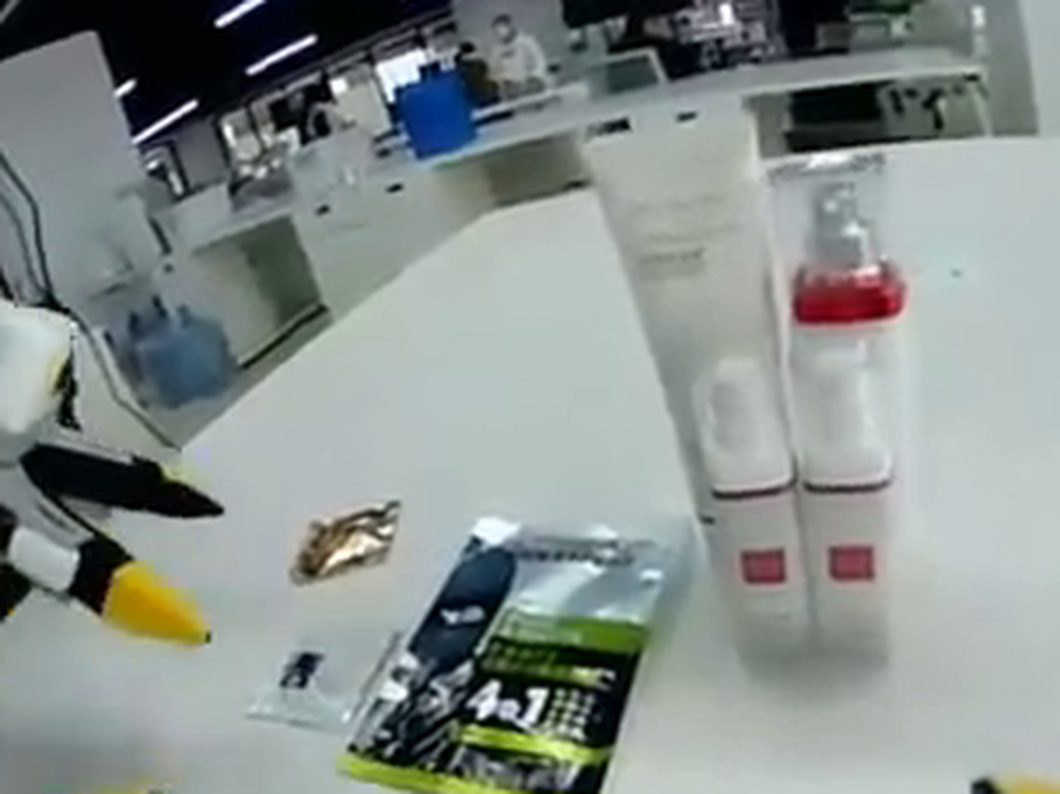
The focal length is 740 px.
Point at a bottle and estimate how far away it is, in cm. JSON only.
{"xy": [739, 424], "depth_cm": 21.2}
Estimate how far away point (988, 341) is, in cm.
40.6
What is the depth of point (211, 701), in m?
0.332
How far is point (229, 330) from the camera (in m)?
3.492
